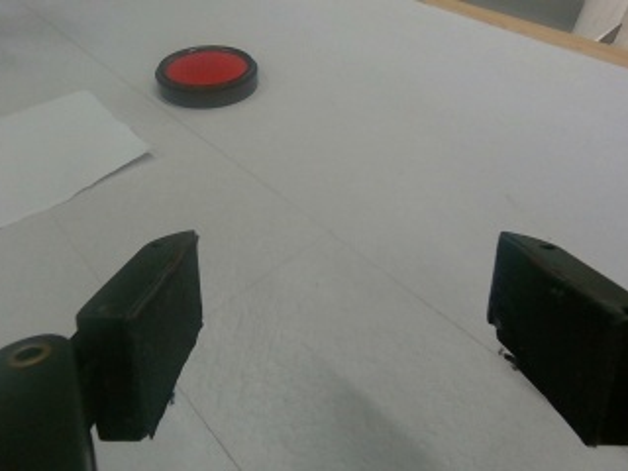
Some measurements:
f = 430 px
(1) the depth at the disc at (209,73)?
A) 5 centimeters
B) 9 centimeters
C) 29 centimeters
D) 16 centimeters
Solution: C) 29 centimeters
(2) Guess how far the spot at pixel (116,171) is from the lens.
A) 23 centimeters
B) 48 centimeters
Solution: A) 23 centimeters
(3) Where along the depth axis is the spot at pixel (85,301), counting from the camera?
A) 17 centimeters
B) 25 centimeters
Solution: A) 17 centimeters
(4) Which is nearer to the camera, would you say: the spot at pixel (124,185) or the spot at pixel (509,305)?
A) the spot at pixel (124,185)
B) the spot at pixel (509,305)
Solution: B) the spot at pixel (509,305)
